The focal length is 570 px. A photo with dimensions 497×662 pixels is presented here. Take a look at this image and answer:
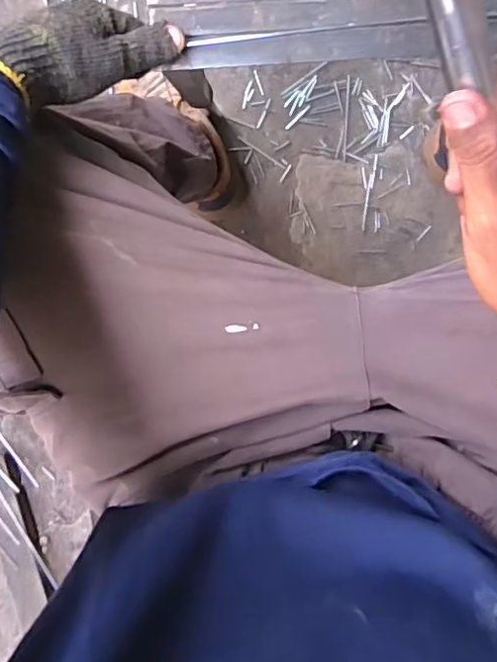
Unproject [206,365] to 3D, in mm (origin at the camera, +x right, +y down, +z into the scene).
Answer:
(-28, 20, 399)

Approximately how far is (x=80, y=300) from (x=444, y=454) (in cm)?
27.4

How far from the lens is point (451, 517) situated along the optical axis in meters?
0.395

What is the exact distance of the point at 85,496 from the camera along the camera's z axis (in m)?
0.464

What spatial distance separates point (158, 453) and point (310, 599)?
0.146 meters

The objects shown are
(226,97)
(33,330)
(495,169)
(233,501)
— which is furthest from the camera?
(226,97)

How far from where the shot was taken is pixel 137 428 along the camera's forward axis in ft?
1.349

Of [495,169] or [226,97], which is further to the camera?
[226,97]

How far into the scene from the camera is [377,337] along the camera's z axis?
0.403 meters

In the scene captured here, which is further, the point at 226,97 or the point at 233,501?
the point at 226,97

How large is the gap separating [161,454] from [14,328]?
131 mm

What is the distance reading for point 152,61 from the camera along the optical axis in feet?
1.305

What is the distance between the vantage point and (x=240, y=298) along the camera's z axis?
1.321 ft

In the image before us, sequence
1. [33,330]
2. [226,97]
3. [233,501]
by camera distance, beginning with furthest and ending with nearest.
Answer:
[226,97] > [33,330] > [233,501]

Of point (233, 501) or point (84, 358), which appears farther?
point (84, 358)

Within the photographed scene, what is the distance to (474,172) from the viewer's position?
260 millimetres

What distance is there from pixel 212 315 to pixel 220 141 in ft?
1.309

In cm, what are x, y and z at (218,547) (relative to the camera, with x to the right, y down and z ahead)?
(-1.5, 10.7, 32.5)

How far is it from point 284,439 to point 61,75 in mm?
291

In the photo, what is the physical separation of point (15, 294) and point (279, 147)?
526 millimetres

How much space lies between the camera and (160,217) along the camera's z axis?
394mm

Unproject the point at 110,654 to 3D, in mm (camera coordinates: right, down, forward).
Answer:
(-51, 117, 246)

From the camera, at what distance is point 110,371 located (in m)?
0.400
